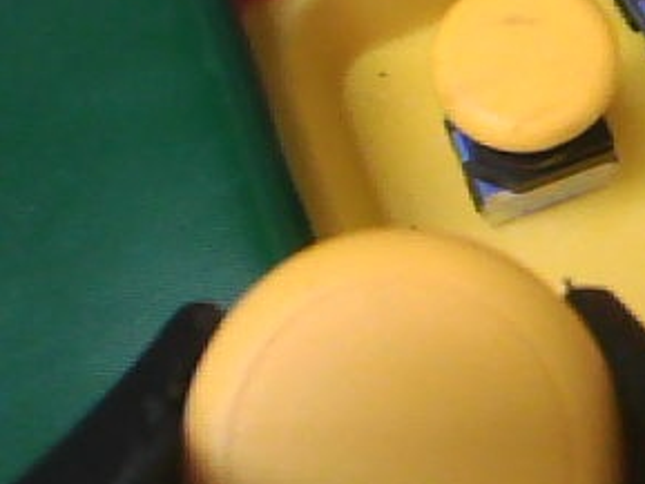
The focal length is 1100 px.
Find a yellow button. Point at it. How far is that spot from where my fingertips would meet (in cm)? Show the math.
Where the fingertips would meet: pixel (412, 383), depth ~ 11.7 cm
Yellow button: pixel (407, 440), depth ~ 9.1 cm
Forward = object depth - fingertip depth = 9.1 - 11.7 = -2.6 cm
Right of the fingertips ~ -0.1 cm
Down from the fingertips ~ -0.2 cm
Straight-line distance = sqrt(forward**2 + right**2 + down**2) = sqrt((-2.6)**2 + (-0.1)**2 + (-0.2)**2) = 2.6 cm
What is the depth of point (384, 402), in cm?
9.3
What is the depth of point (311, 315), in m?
0.096
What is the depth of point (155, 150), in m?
0.229
